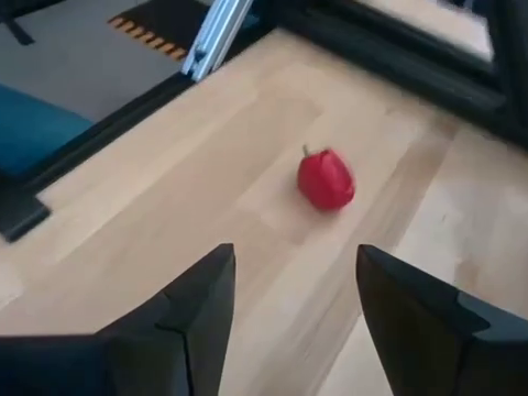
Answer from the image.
The red pepper sits on which side of the fingers, left or right? Tell me briefly.
Right, as far as I can tell.

What is the depth value of the red pepper? Tell me briefly.
Estimated at 0.197 m.

